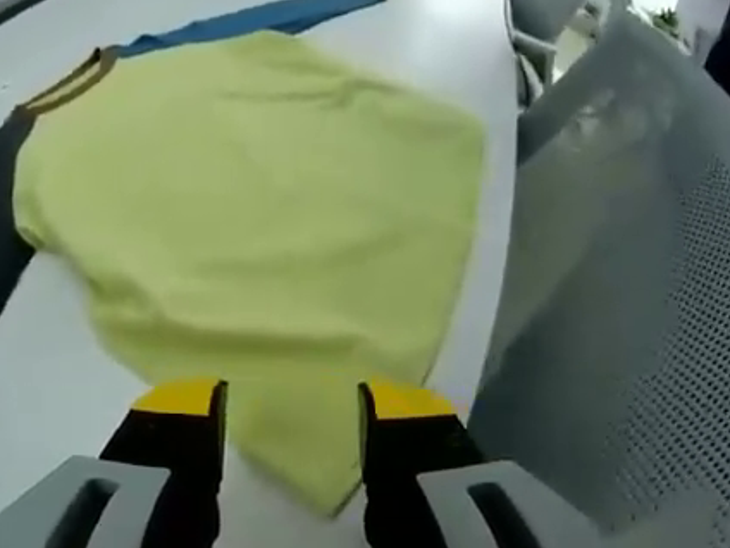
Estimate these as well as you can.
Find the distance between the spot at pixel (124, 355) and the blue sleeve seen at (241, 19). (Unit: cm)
42.9cm
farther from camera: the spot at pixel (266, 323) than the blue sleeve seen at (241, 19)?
no
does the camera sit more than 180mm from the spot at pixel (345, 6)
yes
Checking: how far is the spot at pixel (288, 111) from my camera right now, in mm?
261mm
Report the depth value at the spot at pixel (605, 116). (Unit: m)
0.234m
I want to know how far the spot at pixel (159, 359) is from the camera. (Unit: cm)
14.7cm
